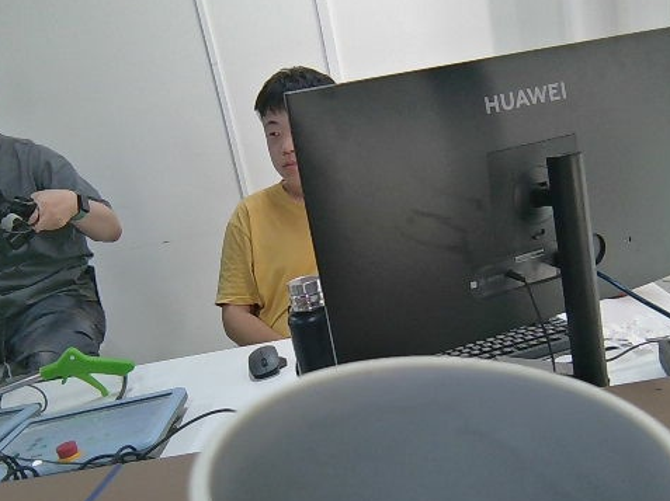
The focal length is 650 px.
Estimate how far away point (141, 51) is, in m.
2.373
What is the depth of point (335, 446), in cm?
13.9
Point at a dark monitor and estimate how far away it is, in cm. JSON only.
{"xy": [423, 162], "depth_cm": 70.2}
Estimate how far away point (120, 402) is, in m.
1.132
